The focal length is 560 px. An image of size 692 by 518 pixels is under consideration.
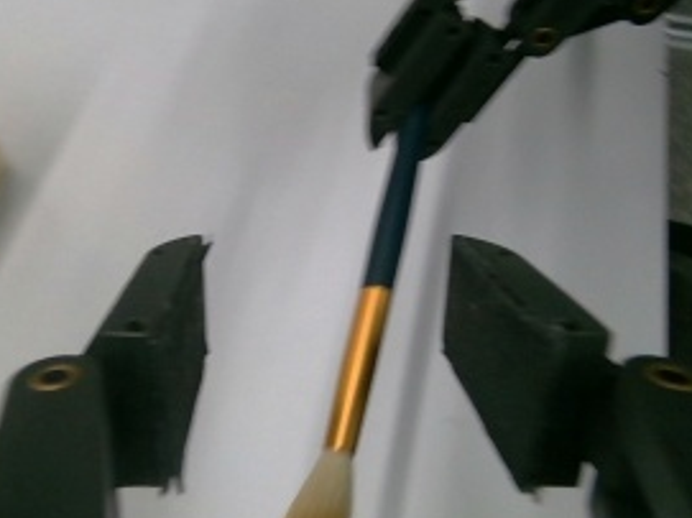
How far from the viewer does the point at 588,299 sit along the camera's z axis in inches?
9.21

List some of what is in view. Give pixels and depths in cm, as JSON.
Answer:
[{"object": "paintbrush", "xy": [389, 215], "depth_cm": 14.1}]

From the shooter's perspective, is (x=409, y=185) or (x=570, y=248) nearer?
(x=409, y=185)

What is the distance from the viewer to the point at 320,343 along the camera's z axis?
8.66 inches

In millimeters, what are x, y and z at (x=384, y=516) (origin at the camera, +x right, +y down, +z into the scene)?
(12, 89, 197)

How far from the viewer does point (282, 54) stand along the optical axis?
0.28 m

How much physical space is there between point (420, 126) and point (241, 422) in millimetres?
126

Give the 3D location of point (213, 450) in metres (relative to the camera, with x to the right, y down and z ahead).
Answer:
(-0.050, 0.071, 0.202)

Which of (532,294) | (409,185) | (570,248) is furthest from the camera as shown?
(570,248)

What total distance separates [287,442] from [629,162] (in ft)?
0.62

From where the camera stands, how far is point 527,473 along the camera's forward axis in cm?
8.0

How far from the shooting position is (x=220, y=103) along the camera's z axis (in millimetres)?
264

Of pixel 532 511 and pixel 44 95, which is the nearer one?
pixel 532 511

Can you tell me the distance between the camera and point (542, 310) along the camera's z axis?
8.0 cm

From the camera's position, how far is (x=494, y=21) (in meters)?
0.29

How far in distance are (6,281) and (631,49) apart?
31.1 cm

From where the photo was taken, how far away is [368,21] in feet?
0.94

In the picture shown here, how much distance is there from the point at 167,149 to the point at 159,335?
0.653 feet
